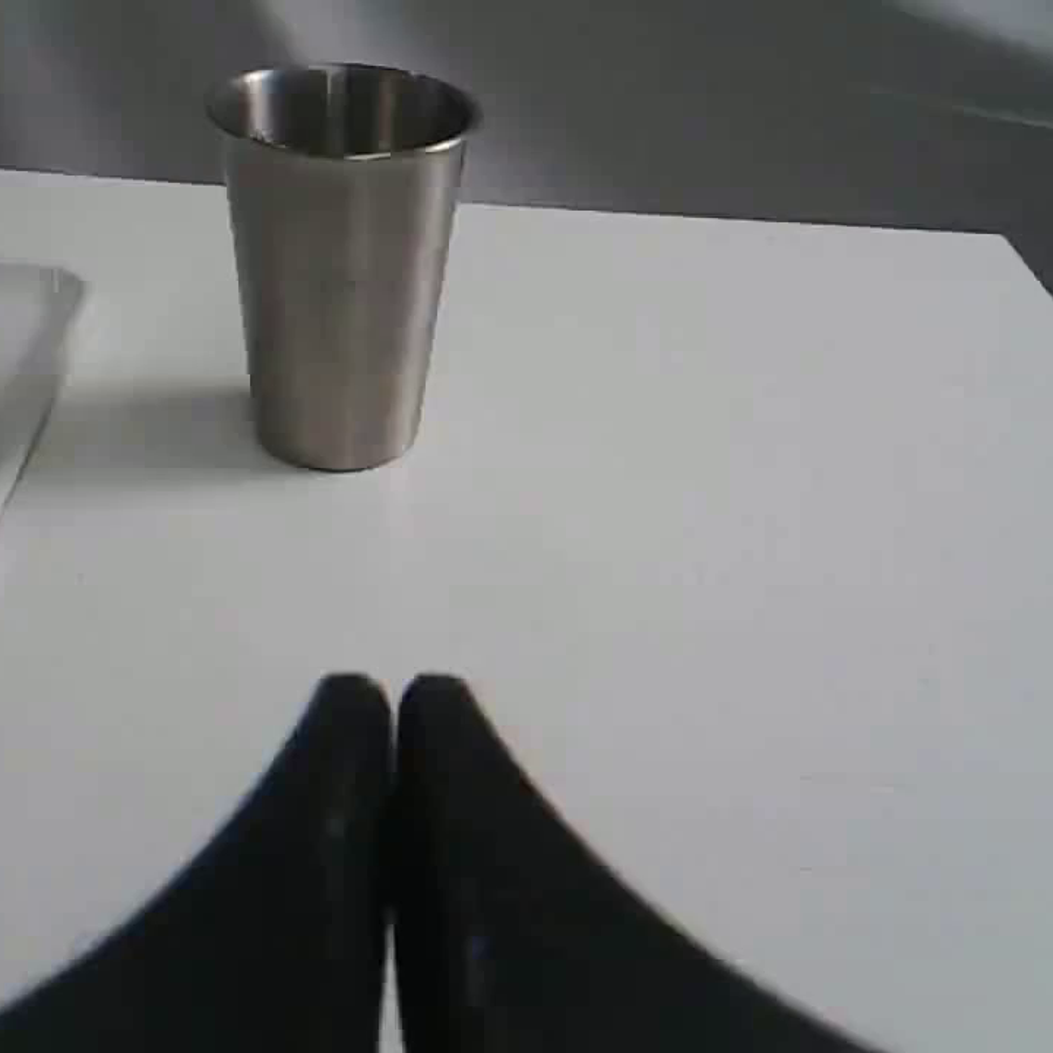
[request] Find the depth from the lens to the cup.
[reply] 411 mm
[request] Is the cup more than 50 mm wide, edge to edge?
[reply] Yes
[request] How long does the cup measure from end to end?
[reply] 138 mm
